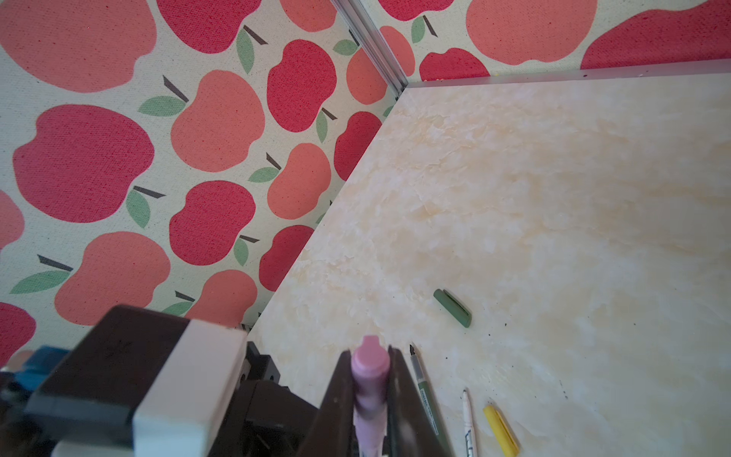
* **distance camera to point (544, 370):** 25.8 cm
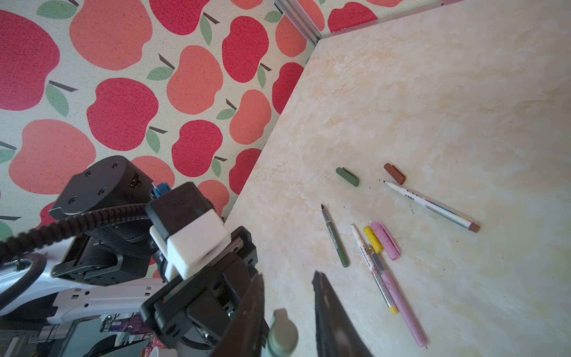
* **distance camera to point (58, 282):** 21.4 cm
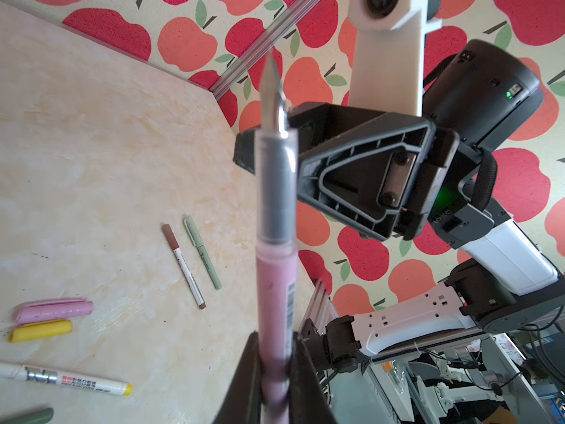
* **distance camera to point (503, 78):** 16.5 cm
